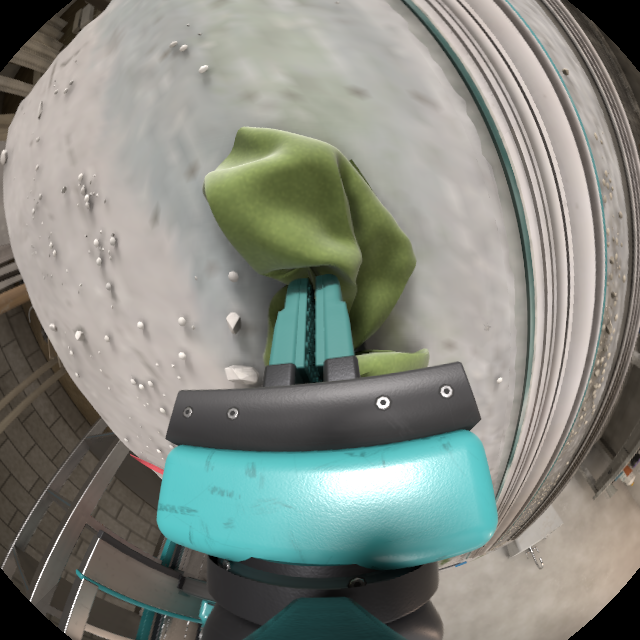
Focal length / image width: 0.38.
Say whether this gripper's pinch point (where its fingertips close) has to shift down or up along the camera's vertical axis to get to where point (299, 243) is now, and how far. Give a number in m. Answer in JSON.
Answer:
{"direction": "up", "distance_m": 0.023}

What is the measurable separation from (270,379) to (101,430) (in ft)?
3.27

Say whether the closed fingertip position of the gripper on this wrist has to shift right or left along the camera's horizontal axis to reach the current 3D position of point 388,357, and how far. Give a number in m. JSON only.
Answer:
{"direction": "right", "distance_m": 0.036}

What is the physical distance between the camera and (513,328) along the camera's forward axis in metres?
0.15

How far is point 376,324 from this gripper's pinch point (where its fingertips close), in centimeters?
3.6

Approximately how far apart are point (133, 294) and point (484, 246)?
0.24 meters

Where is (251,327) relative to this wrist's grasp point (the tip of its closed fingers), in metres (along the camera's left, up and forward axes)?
(0.042, -0.013, 0.017)

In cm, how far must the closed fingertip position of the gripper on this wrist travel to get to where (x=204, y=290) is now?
7.2

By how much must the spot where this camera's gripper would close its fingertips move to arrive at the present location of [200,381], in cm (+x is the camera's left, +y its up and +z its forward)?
(9.0, -5.5, 3.4)

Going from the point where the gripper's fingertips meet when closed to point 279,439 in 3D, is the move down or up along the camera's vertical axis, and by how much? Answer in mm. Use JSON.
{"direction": "down", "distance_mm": 40}

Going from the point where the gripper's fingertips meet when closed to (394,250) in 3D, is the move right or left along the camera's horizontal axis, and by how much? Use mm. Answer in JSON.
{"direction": "right", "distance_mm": 39}

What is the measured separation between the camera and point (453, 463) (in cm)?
4.4

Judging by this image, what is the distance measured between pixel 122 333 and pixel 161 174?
125 mm

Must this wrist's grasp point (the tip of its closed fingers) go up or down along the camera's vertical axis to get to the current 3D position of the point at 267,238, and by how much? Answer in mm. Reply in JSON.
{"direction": "up", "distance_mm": 24}

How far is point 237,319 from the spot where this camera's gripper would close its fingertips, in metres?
0.05

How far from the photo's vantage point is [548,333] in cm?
13.6

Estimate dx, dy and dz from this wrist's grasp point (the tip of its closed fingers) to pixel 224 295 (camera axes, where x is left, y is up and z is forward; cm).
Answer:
(5.8, 0.6, 0.9)

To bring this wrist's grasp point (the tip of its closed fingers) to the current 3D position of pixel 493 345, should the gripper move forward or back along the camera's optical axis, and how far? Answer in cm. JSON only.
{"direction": "forward", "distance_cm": 2.2}

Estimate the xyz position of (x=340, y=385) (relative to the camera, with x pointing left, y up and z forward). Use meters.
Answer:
(-0.006, -0.018, 0.066)

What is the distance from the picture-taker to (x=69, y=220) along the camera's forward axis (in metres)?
0.11
